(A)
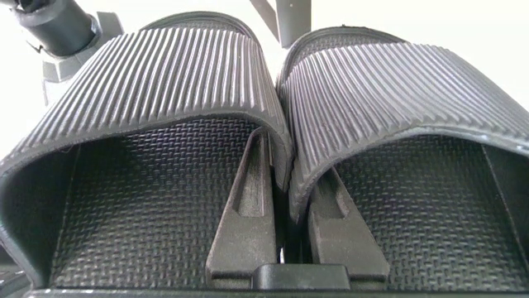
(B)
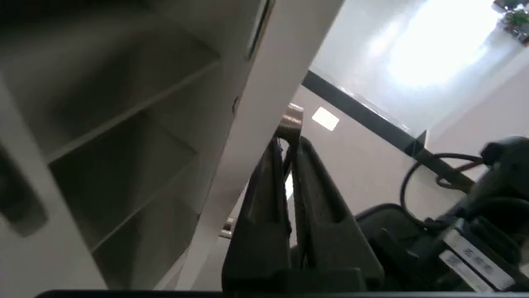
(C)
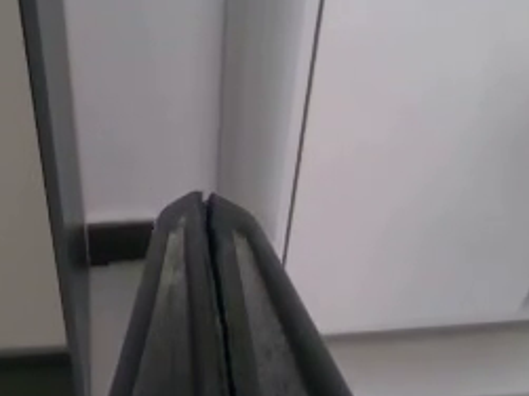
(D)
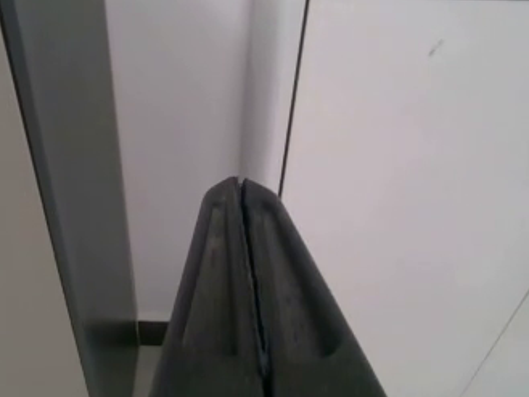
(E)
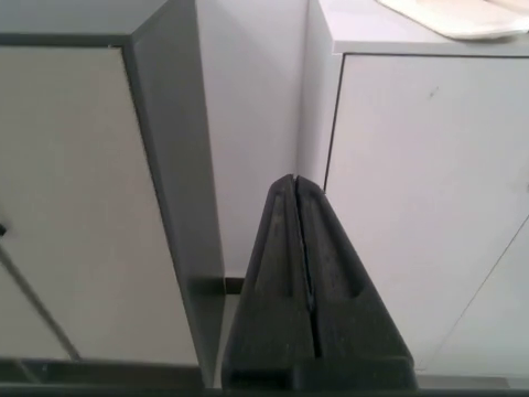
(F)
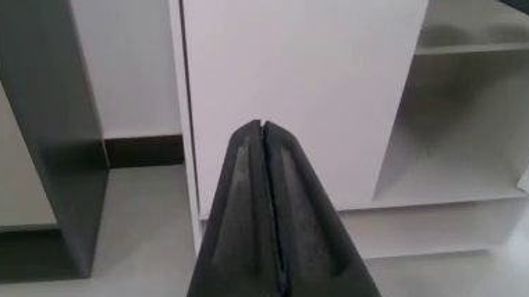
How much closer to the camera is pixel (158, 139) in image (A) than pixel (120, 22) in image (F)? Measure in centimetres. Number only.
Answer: 52.9
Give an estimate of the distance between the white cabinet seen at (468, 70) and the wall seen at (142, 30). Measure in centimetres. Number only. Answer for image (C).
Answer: 32.1
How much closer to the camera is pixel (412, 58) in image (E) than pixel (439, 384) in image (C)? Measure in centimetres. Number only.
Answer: 44.7
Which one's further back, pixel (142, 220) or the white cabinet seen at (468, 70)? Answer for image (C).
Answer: pixel (142, 220)
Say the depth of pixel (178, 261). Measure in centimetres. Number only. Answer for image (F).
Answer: 66.6
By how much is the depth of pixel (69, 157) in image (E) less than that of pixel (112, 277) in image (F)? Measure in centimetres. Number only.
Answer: 29.4
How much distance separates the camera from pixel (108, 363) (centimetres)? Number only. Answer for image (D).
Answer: 58.9
